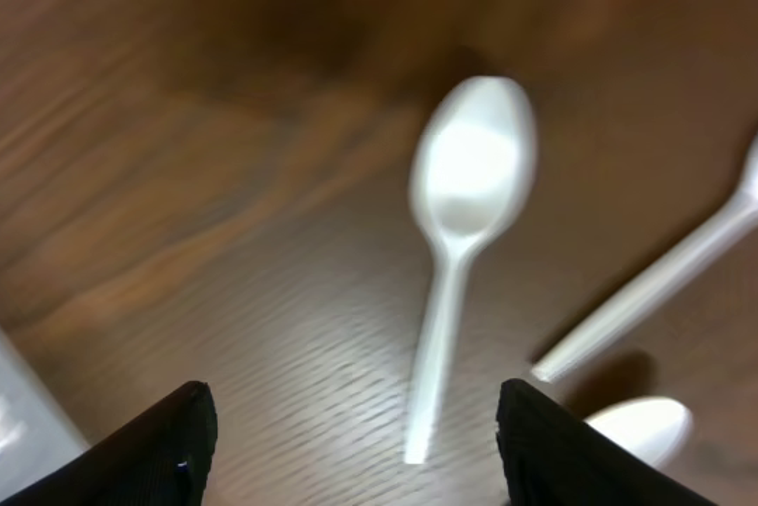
Determine whether the gripper lies to the right or left of the white handle at <687, 259> in image coordinates.
Left
If the fingertips moved straight toward the white spoon at <472, 174> and could travel 0.051 meters, would they fall short of it? Reply YES or NO.
YES
To reach the white handle at <687, 259>, which vertical direction in the picture must the white spoon at <472, 174> travel?
Down
Would the gripper's fingertips be past the white handle at <687, 259> after a 0.07 meters push forward? Reply YES or NO.
NO
